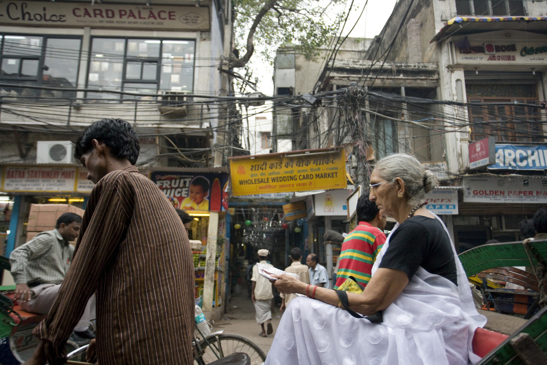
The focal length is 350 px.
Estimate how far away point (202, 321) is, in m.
3.672
